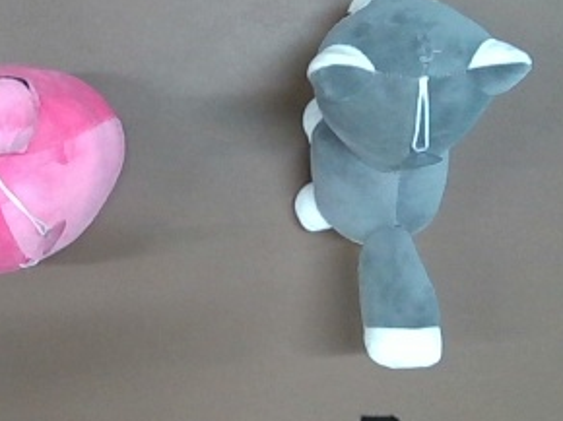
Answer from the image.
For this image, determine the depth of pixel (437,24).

Approx. 18.9 inches

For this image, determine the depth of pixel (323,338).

Approx. 25.5 inches

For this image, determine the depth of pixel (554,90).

Approx. 25.5 inches

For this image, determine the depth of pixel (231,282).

Approx. 24.8 inches

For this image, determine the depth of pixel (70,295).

Approx. 24.2 inches

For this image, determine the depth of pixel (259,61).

Approx. 24.0 inches

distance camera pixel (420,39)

Approx. 18.7 inches

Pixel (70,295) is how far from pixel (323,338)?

Approx. 8.4 inches

